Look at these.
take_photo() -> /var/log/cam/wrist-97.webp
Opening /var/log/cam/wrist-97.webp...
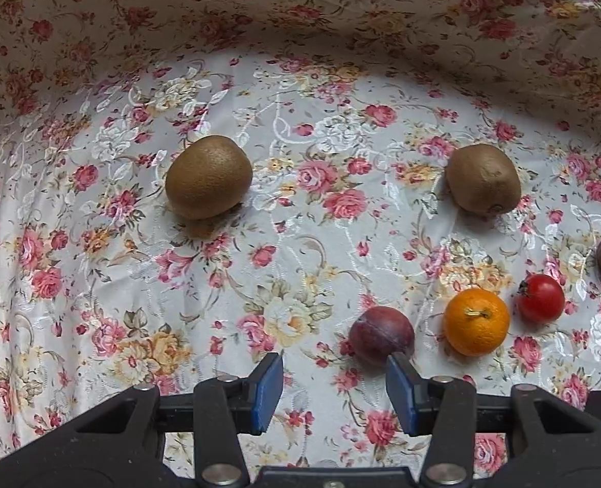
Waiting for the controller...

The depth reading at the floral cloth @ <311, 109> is 12 inches.
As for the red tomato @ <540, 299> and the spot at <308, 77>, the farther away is the spot at <308, 77>.
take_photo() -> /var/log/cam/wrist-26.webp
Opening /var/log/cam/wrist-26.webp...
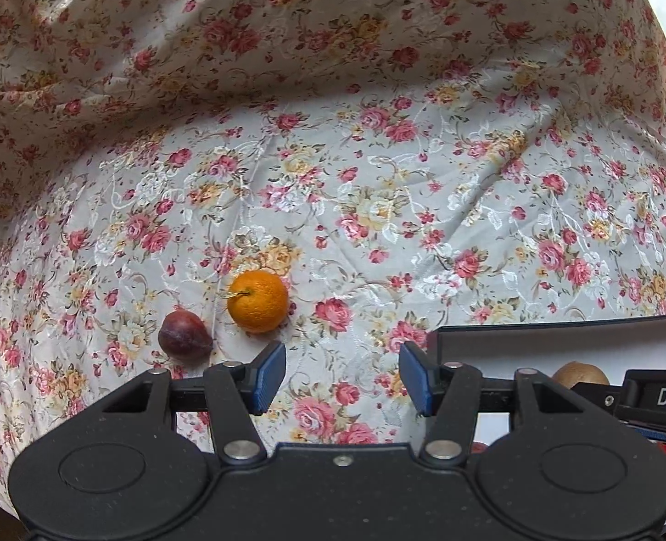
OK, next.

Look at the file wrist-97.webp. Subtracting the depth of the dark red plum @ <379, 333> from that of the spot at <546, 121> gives 3 inches.
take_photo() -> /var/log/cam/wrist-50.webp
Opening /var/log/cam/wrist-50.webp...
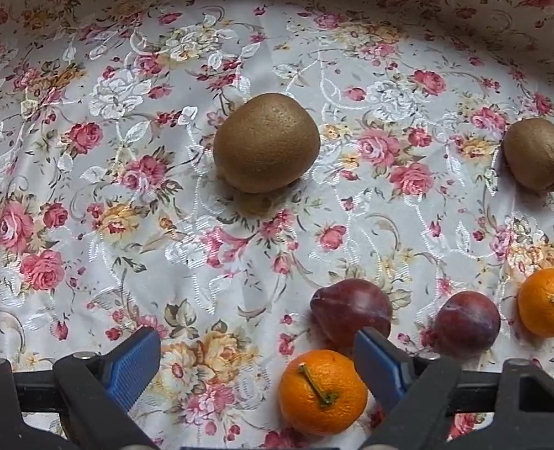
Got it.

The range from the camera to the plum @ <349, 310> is 8 inches.
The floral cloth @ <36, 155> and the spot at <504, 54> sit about 15 inches from each other.
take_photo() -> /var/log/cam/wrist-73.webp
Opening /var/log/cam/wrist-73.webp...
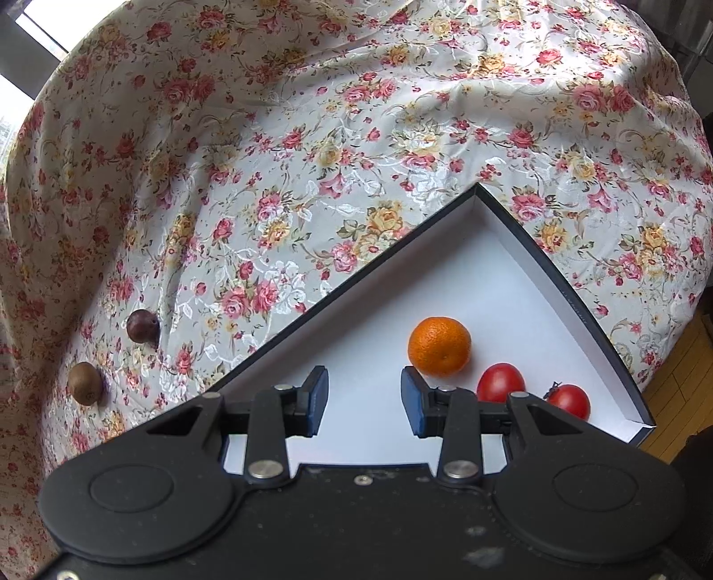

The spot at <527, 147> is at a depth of 10 inches.
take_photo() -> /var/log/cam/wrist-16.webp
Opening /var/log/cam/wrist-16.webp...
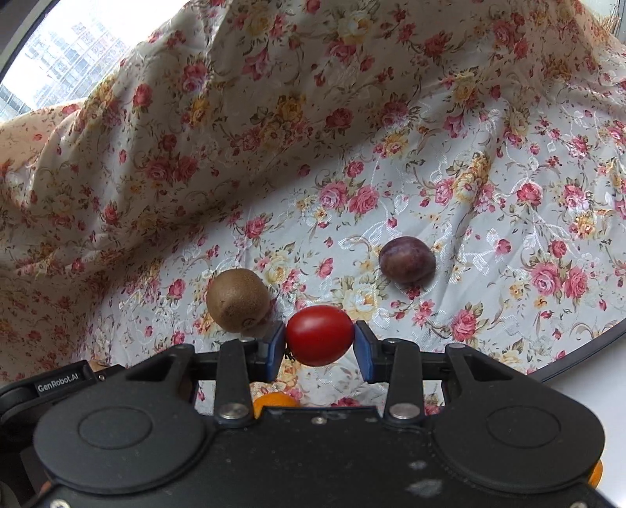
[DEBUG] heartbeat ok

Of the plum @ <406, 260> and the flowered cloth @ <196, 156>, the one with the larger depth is the flowered cloth.
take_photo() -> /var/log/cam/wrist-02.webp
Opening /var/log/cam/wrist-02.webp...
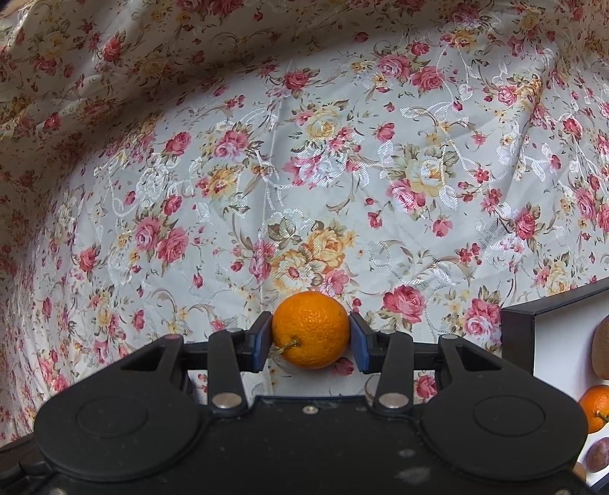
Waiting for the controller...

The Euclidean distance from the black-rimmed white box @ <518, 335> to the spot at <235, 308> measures 7 inches.
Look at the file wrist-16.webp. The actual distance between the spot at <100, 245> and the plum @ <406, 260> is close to 13 inches.
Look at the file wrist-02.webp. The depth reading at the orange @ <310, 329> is 5 inches.
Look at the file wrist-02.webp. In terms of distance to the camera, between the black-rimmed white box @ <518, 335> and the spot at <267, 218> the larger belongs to the spot at <267, 218>.
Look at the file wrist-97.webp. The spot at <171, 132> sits 11 inches from the camera.
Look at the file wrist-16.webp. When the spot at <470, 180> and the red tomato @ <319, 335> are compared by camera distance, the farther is the spot at <470, 180>.
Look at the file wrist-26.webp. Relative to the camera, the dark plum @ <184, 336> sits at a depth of 9 inches.
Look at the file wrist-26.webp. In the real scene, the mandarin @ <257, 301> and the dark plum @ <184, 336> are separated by 2 inches, point to point.
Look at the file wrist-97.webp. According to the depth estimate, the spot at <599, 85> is 9 inches from the camera.
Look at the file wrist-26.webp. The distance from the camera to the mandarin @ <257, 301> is 9 inches.
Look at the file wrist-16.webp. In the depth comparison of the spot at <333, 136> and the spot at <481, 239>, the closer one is the spot at <481, 239>.
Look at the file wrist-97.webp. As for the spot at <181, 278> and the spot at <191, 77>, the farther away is the spot at <191, 77>.
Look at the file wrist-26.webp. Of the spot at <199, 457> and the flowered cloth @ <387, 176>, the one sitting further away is the flowered cloth @ <387, 176>.
